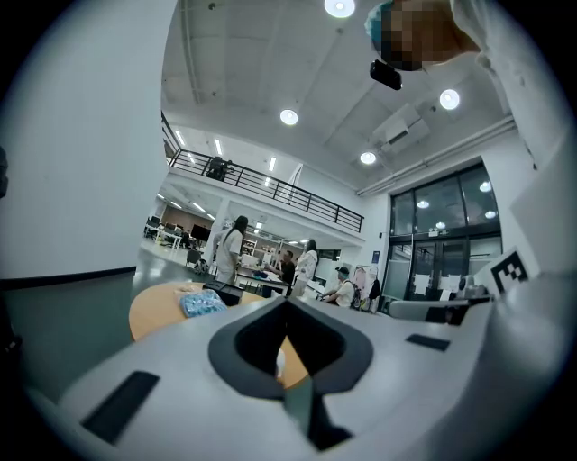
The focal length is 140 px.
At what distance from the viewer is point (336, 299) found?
2.157 meters

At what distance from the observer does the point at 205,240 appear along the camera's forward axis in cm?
585.4

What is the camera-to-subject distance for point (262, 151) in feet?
18.684

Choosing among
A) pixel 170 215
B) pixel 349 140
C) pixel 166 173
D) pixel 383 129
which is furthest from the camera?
pixel 170 215

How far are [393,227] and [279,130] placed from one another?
5.696 metres

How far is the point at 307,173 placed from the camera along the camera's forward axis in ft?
17.681

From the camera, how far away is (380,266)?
4.200 metres

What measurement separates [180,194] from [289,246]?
17.572ft

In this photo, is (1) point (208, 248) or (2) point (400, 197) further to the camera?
(2) point (400, 197)

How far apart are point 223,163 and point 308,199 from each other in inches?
131.58

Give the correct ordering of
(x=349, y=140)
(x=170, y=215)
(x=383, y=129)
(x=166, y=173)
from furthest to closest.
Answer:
(x=170, y=215) > (x=349, y=140) > (x=383, y=129) > (x=166, y=173)

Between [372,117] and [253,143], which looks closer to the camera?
[372,117]

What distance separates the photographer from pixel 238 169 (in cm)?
454.6

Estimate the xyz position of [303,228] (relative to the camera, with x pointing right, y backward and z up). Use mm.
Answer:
(542, -4907, 86)

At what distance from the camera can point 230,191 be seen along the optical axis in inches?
150.42

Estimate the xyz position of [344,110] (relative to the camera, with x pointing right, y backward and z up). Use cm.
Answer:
(177.4, -326.5, 380.0)

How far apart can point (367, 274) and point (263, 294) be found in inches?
150.26

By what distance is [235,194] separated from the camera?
3.896 meters

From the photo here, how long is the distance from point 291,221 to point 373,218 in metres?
3.493

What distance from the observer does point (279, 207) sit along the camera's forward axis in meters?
4.258

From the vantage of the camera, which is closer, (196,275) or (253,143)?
(196,275)

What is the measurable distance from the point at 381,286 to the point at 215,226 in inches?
227.38

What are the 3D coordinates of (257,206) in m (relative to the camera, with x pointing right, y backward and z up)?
(-0.960, -4.109, 0.744)
